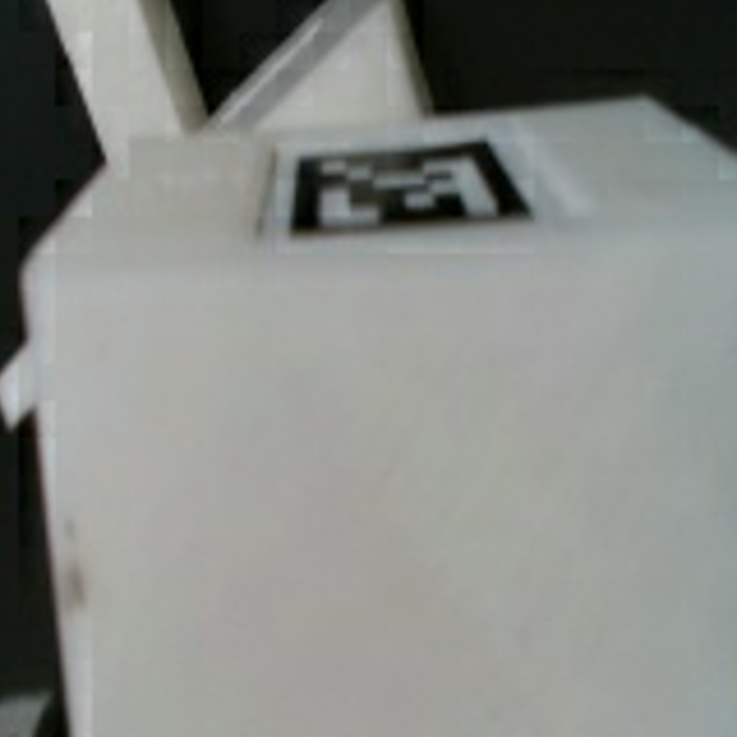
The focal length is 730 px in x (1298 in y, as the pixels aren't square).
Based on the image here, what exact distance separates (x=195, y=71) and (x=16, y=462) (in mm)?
96

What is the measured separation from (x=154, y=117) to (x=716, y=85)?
16.3 centimetres

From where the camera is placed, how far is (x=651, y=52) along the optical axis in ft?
0.713

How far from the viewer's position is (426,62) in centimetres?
21.8

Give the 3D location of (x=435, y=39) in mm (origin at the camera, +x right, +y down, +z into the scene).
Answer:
(20, -55, 216)

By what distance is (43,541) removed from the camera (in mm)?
244

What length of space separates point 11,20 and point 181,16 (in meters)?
0.050

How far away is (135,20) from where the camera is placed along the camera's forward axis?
0.189 m

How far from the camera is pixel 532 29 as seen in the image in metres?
0.216

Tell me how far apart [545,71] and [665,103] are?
0.036m

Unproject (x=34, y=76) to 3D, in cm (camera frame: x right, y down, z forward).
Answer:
(-10.0, -4.9, 21.7)

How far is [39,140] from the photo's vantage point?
0.220 metres

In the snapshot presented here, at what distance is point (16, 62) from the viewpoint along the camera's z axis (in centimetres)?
21.6

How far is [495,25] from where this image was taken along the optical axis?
21.6 cm

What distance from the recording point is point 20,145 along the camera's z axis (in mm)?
221

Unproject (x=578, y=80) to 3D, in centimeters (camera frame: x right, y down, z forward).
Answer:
(6.3, -4.9, 21.9)

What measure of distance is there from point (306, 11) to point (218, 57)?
0.090ft
